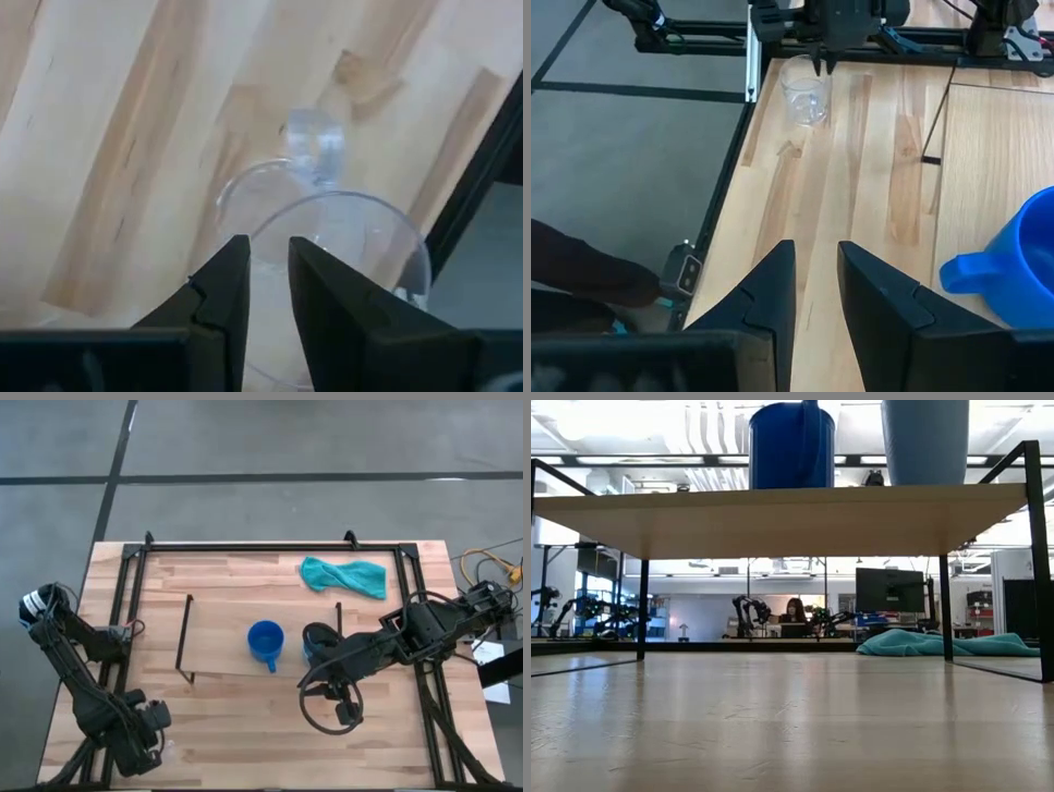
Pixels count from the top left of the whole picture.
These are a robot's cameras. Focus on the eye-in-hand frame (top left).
(1) What's the depth to the black frame rail at (513, 101)? A rough figure will do.
Solution: 218 mm
(2) how much do we shift the wrist sideways to center the fingers on the black frame rail at (513, 101)
A rough figure will do.
Solution: 151 mm right
